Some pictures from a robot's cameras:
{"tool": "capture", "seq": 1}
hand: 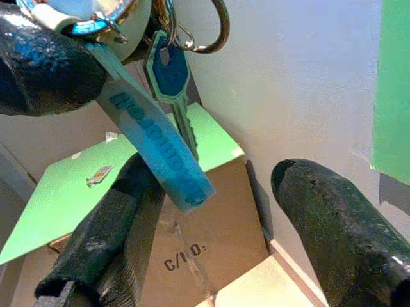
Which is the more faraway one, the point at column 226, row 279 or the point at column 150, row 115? point at column 226, row 279
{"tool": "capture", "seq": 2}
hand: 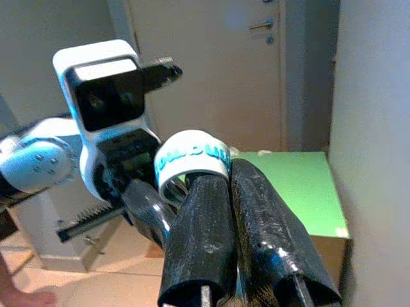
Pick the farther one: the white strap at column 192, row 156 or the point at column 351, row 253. point at column 351, row 253
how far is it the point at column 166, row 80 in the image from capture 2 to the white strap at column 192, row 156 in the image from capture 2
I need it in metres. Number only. 0.109
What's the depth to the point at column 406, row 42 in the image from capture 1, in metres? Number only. 0.206
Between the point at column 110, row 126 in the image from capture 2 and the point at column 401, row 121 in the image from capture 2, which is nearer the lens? point at column 110, row 126 in the image from capture 2
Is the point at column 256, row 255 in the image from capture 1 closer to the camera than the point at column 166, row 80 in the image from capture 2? no
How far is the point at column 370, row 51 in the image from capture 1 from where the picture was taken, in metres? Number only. 0.245
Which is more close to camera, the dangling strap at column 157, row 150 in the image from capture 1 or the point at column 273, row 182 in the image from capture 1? dangling strap at column 157, row 150 in the image from capture 1
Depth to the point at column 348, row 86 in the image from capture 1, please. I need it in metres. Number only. 0.289
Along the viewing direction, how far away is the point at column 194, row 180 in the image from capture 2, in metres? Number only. 0.082
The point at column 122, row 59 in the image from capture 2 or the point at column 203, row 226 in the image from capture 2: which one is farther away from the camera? point at column 122, row 59 in the image from capture 2
